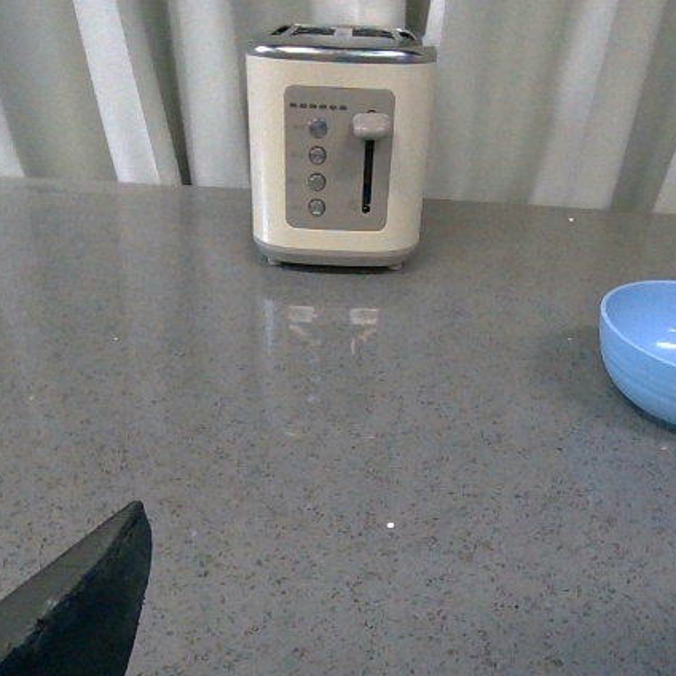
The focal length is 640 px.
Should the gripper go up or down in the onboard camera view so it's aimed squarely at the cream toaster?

Up

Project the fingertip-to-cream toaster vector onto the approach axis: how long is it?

About 444 millimetres

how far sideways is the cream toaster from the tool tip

Left: 17 millimetres

